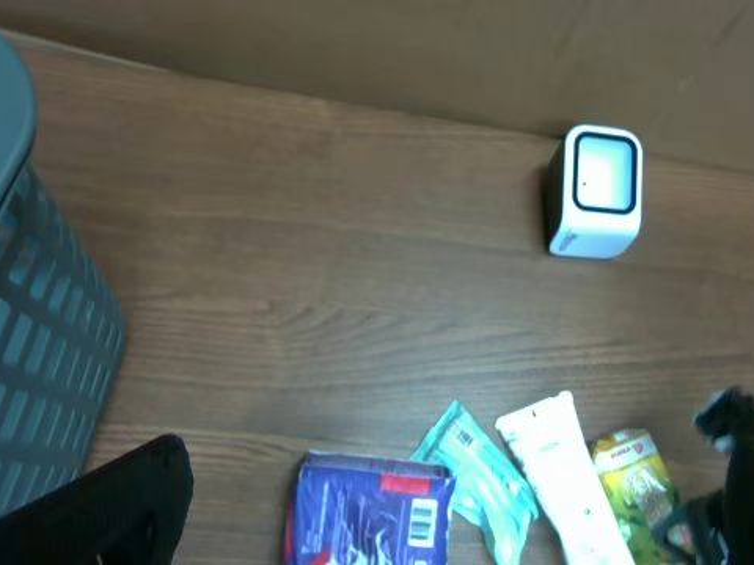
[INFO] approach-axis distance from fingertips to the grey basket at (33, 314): 172 mm
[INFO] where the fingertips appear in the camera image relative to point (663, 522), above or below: above
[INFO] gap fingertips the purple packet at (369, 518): 321 mm
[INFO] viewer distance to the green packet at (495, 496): 435 mm
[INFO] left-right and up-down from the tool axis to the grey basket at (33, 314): left by 230 mm; down by 66 mm
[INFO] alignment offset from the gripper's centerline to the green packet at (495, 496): right by 39 mm; down by 283 mm
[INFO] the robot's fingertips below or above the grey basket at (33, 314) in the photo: below
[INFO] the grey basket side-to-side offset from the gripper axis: left by 230 mm
